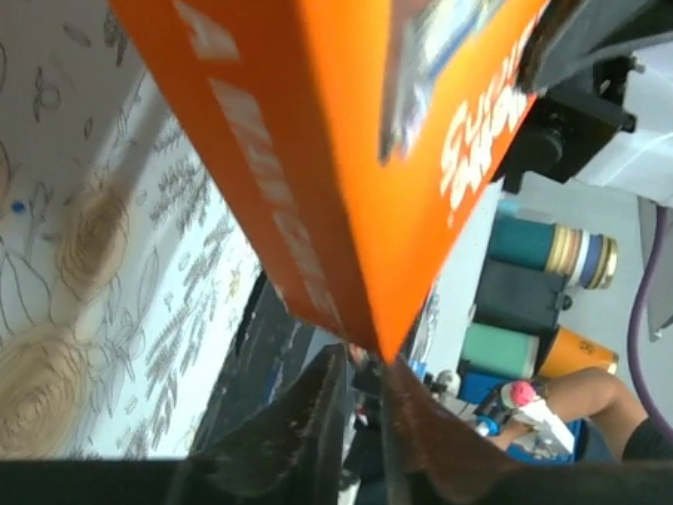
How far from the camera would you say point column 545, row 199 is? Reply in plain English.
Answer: The camera sees point column 545, row 199 at a depth of 2.854 meters.
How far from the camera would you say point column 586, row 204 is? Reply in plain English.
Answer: The camera sees point column 586, row 204 at a depth of 2.808 meters.
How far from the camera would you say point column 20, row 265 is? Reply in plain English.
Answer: The camera sees point column 20, row 265 at a depth of 0.123 meters.
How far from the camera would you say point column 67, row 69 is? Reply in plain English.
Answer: The camera sees point column 67, row 69 at a depth of 0.123 meters.
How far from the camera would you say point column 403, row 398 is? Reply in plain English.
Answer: The camera sees point column 403, row 398 at a depth of 0.102 meters.
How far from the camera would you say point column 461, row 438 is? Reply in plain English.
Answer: The camera sees point column 461, row 438 at a depth of 0.084 meters.
